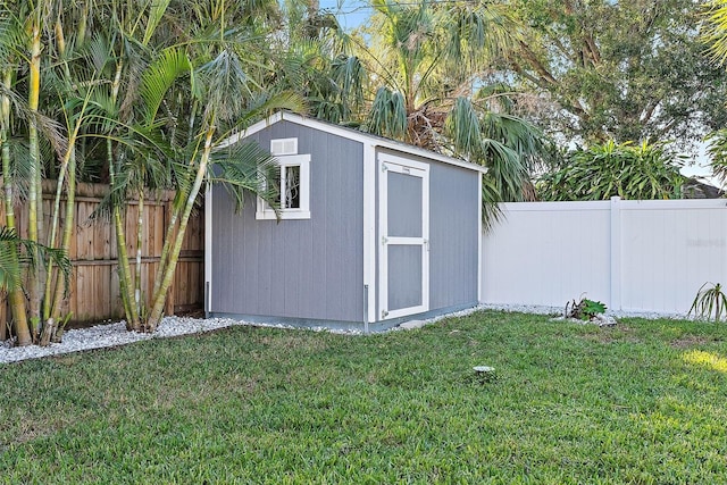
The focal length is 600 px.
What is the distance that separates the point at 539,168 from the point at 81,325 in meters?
7.16

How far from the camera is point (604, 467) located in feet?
8.40

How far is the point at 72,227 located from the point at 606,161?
742 centimetres

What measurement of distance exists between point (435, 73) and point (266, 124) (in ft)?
12.9

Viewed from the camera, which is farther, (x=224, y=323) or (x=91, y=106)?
(x=224, y=323)

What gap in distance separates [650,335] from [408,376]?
9.58 ft

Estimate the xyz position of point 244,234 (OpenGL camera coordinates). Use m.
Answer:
(-1.31, 0.09, -6.63)

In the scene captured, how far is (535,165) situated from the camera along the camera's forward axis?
9.70 meters

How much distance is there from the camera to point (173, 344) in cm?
515

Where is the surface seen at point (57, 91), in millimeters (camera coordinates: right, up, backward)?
(-2495, 1231, -4902)

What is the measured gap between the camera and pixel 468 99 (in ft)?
29.2

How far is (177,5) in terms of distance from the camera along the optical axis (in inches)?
226

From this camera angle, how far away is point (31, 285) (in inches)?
195

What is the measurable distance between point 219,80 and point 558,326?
409 centimetres

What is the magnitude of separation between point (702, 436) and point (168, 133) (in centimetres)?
516

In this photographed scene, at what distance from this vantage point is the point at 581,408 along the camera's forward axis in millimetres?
3348

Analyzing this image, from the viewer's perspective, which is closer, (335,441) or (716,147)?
(335,441)

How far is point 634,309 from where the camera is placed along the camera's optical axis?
7570 mm

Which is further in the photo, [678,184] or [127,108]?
[678,184]

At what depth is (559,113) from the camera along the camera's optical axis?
1432cm

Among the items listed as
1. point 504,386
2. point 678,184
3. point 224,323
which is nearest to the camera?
point 504,386

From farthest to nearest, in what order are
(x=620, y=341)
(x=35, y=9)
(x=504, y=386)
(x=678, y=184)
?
(x=678, y=184), (x=620, y=341), (x=35, y=9), (x=504, y=386)

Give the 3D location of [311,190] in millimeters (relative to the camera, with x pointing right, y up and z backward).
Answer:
(-542, 548, -6309)
